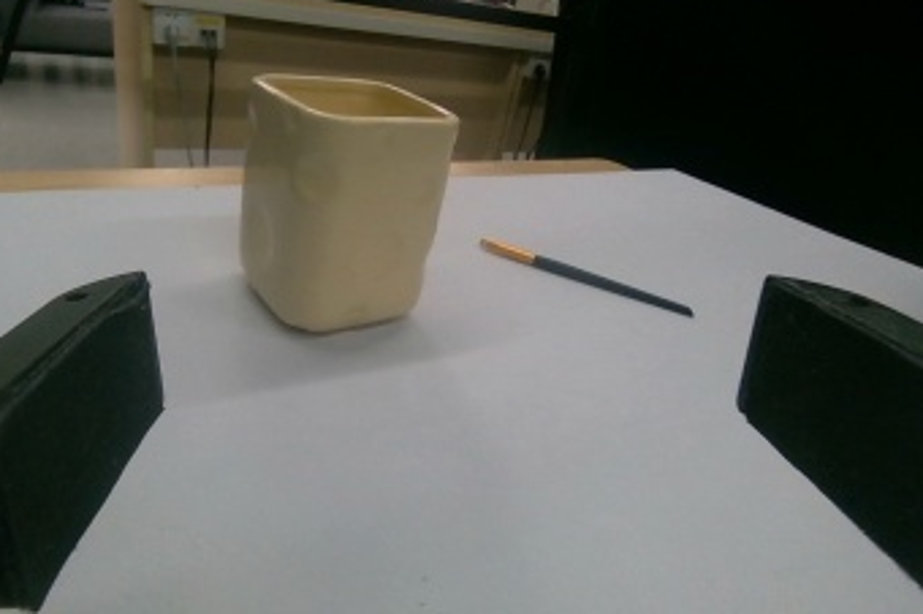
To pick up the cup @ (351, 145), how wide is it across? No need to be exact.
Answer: about 10 cm
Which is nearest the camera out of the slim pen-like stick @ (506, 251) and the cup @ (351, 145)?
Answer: the cup
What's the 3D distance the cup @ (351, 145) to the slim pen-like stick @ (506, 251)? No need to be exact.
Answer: about 21 cm
